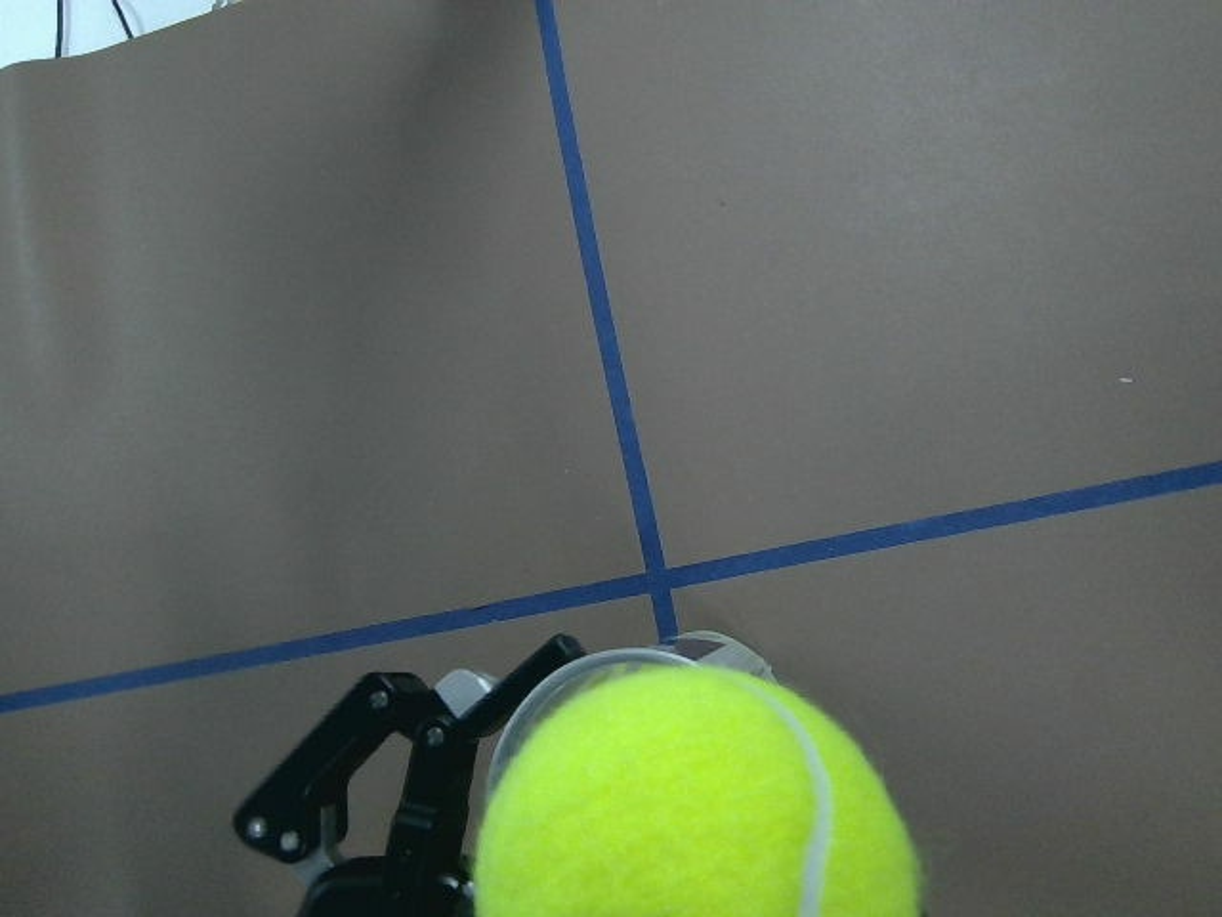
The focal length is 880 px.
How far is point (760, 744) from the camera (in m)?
0.145
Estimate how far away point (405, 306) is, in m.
0.492
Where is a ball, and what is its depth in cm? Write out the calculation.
Location: (690, 791)
Endpoints: (493, 791), (886, 791)
Size in pixels = 886 - 493 = 393 px
Real size ~ 6.5 cm
Depth = focal length * real size / size in pixels = 880 * 6.5 / 393 = 14.6 cm
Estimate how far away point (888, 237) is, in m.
0.443
